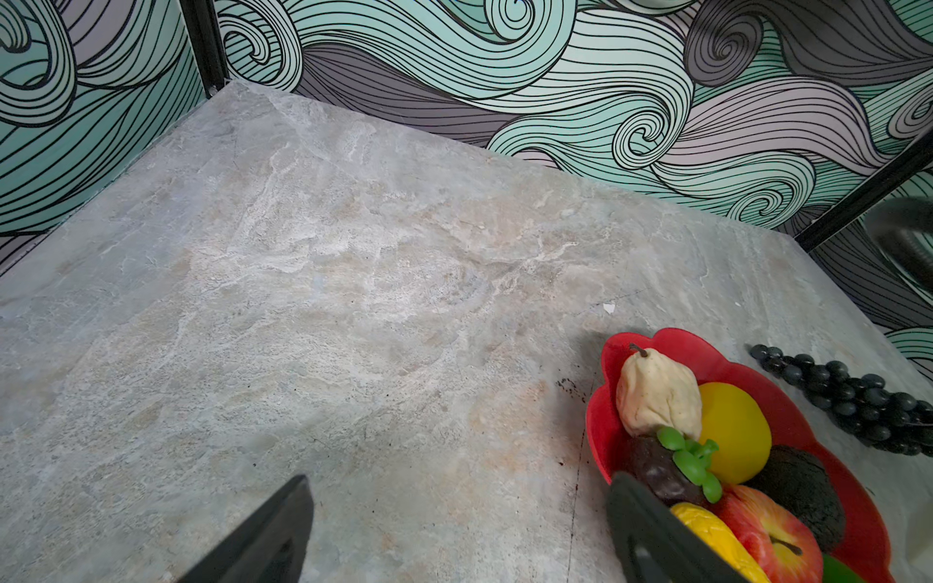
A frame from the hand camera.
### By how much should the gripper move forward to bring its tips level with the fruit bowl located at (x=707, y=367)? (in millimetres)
207 mm

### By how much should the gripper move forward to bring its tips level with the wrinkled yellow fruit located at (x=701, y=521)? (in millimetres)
60 mm

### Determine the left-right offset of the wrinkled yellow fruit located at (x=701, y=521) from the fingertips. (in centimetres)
Right 15.0 cm

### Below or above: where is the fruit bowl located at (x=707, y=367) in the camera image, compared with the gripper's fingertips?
Above

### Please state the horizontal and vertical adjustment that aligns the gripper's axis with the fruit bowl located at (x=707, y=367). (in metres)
Right 0.258 m / down 0.121 m

